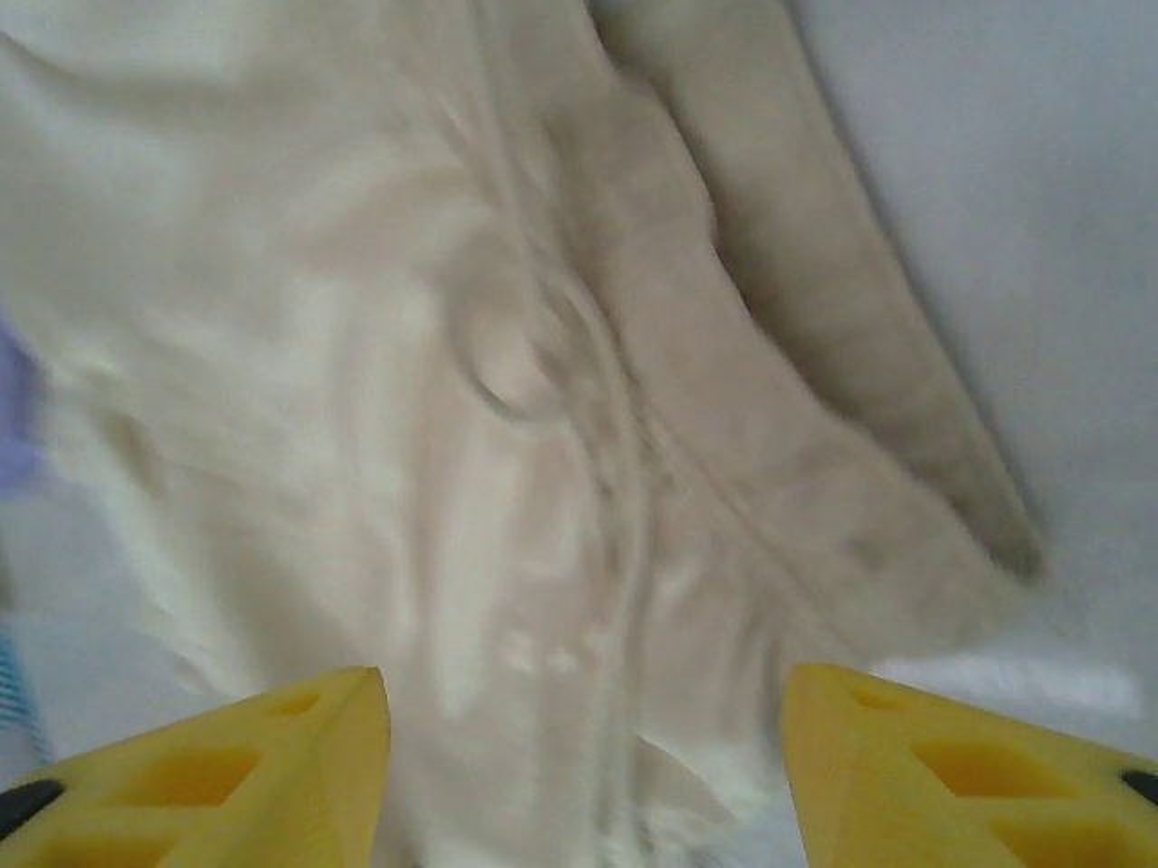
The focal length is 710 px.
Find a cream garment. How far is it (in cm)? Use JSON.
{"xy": [825, 290], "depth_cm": 16.0}
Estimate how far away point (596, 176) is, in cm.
18.5
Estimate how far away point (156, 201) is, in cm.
30.3
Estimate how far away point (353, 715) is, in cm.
8.1
